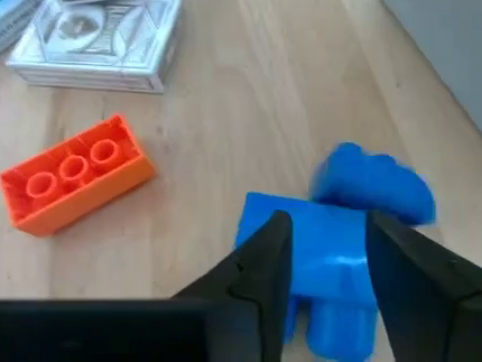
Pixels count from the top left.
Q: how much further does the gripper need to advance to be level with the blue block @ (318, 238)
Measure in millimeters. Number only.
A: 29
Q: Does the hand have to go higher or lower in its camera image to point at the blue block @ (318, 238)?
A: down
